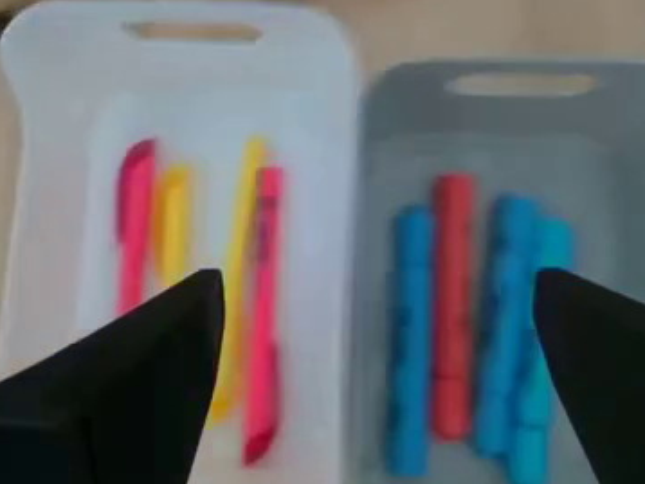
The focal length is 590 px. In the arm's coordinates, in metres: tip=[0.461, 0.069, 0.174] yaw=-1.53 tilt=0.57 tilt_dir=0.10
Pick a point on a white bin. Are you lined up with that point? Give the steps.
White bin: at (49, 175)
Where the gripper would land: (370, 318)
Offset right in the picture ≈ -0.141 m
Offset up in the picture ≈ 0.061 m
Picture right, in the arm's axes = (cos(yaw), sin(yaw)) = (cos(-1.53), sin(-1.53)) = (0.041, -0.999)
Picture up, in the arm's axes = (-sin(yaw), cos(yaw)) = (0.999, 0.041)
Move = offset right · picture right + offset up · picture up = -0.141 · (0.041, -0.999) + 0.061 · (0.999, 0.041) = (0.055, 0.143) m
New position = tip + move = (0.461, 0.069) + (0.055, 0.143) = (0.516, 0.212) m
Length of the move = √(0.055² + 0.143²) = 0.153 m
Lined up (within 0.02 m)? 0.153 ≥ 0.02, so no
